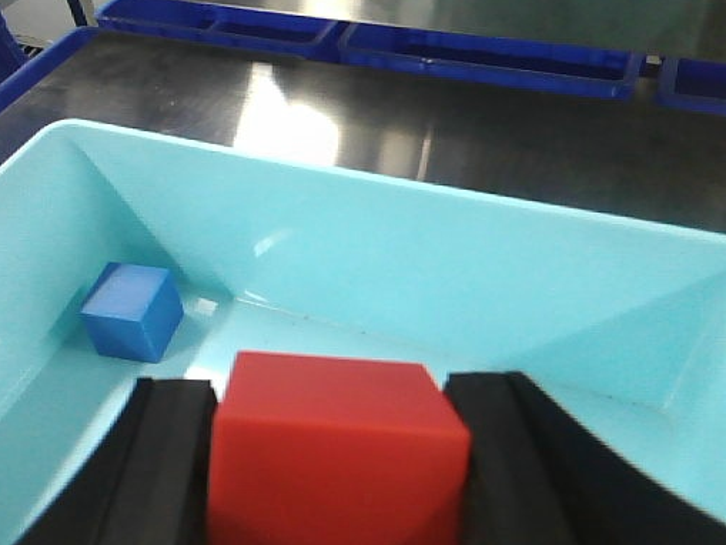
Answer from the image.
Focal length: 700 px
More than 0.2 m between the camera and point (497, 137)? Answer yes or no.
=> Yes
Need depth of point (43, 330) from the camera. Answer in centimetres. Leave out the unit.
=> 35.6
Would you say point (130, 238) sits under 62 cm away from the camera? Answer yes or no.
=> Yes
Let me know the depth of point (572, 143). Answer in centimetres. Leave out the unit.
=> 47.5
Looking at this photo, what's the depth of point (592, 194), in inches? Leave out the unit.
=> 17.3
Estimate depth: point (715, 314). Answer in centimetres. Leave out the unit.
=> 28.8
